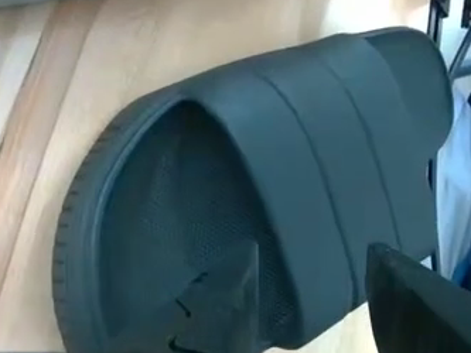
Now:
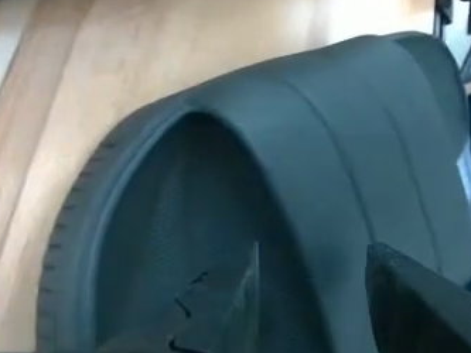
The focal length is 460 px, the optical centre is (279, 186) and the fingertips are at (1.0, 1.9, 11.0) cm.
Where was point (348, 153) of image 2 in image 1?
[317, 142]
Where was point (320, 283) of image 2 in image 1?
[291, 248]
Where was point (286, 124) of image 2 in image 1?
[263, 115]
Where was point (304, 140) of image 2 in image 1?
[279, 130]
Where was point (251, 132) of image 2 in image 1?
[231, 121]
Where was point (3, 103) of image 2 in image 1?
[27, 91]
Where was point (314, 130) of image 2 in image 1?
[287, 121]
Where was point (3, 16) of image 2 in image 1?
[27, 19]
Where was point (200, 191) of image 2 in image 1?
[191, 167]
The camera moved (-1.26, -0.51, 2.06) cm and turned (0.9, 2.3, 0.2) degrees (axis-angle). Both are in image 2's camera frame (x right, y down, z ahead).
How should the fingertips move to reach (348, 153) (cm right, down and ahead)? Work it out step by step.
In image 1: (317, 142)
Lens distortion: small
Corrected for the turn = (317, 142) rotated by (-0.9, -2.3, -0.2) degrees = (298, 149)
Shift in x = 298 - 348 = -50 px
Pixels from centre = 298 - 279 = 19 px
Depth = (focal length * move right - pixels from centre * move ahead) / shift = (460 * (-1.26) - 19 * 2.06) / (-50) = (-579.6 - 39.14) / (-50) = -618.74 / (-50) = 12.4 cm
Right of the camera = (x - centre x) * depth / focal length = (348 - 279) * 12.4 / 460 = 1.9 cm
Down from the camera = (y - centre y) * depth / focal length = (153 - 186) * 12.4 / 460 = -0.9 cm
From the fingertips = (right, down, depth) - fingertips = (1.9, -0.9, 12.4) - (1.0, 1.9, 11.0) = (0.9, -2.8, 1.4) cm
If I closed now, would that point be between the fingertips? no
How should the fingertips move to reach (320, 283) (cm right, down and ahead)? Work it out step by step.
In image 1: (291, 248)
Lens distortion: small
Corrected for the turn = (291, 248) rotated by (-0.9, -2.3, -0.2) degrees = (273, 255)
Shift in x = 273 - 320 = -47 px
Pixels from centre = 273 - 279 = -6 px
Depth = (focal length * move right - pixels from centre * move ahead) / shift = (460 * (-1.26) - (-6) * 2.06) / (-47) = (-579.6 - (-12.36)) / (-47) = -567.24 / (-47) = 12.1 cm
Right of the camera = (x - centre x) * depth / focal length = (320 - 279) * 12.1 / 460 = 1.1 cm
Down from the camera = (y - centre y) * depth / focal length = (283 - 186) * 12.1 / 460 = 2.6 cm
From the fingertips = (right, down, depth) - fingertips = (1.1, 2.6, 12.1) - (1.0, 1.9, 11.0) = (0.1, 0.7, 1.1) cm
If I closed now, would that point be between the fingertips? maybe
